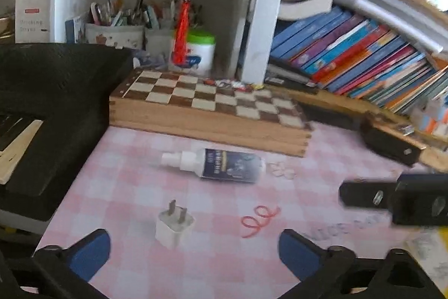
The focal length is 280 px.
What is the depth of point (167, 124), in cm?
37.6
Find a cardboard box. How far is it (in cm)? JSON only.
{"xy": [32, 10], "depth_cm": 49.9}
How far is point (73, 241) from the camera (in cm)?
22.7
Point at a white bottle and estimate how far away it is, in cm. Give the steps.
Position in the image: (208, 163)
Endpoints: (161, 158), (264, 169)
Apparent span = √((264 − 161)² + (169 − 158)²) = 104 px
Actual span ≈ 11.7 cm
Distance from the camera = focal length × actual span ÷ apparent span = 280 × 11.7 ÷ 104 = 31.5 cm
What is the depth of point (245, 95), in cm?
42.7
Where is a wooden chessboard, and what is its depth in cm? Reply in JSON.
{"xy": [175, 104], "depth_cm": 36.6}
